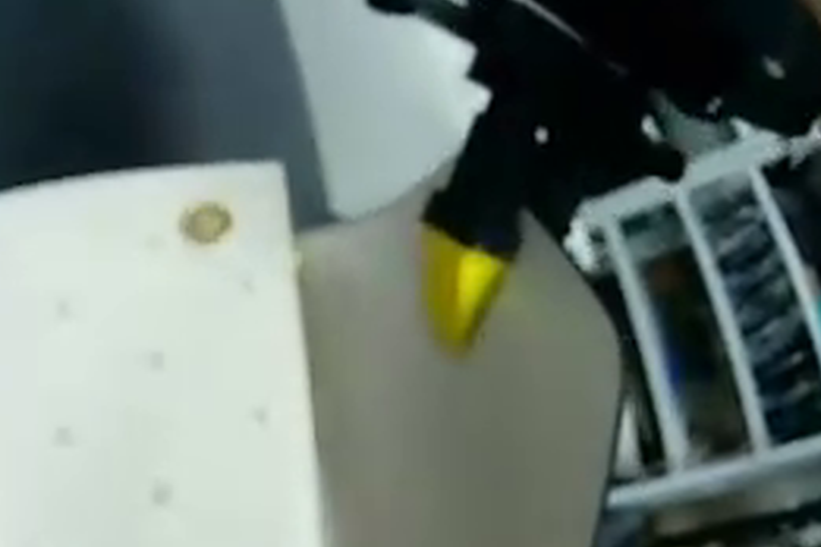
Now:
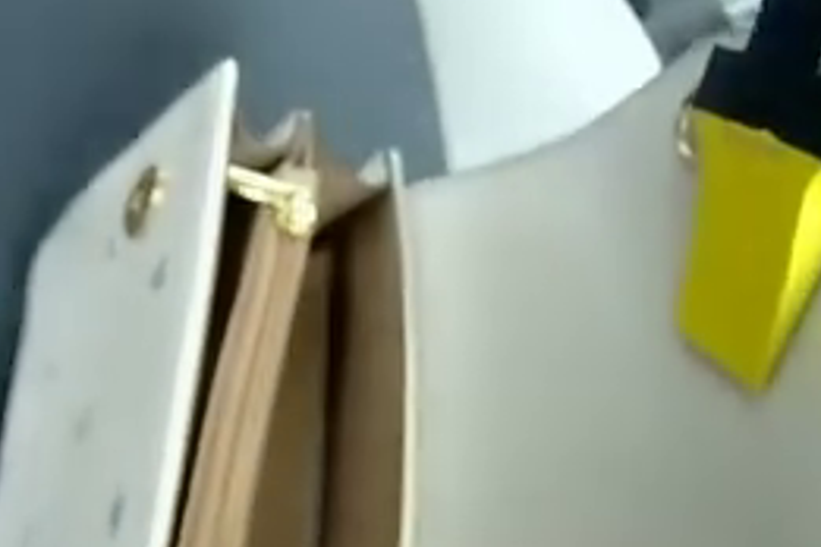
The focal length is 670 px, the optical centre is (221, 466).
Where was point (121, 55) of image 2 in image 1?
[61, 130]
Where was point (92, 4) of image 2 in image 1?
[33, 88]
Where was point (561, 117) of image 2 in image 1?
[421, 139]
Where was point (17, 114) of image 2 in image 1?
out of view
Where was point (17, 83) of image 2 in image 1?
out of view
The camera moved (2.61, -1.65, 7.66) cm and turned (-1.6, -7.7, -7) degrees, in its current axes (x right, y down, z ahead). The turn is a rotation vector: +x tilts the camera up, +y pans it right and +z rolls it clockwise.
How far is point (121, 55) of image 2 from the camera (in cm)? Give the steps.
In image 1: (61, 130)
Lens distortion: too large to triangulate
Estimated depth ≈ 27.1 cm
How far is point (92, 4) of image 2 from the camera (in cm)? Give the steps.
In image 1: (33, 88)
Lens distortion: too large to triangulate
Estimated depth ≈ 26.5 cm
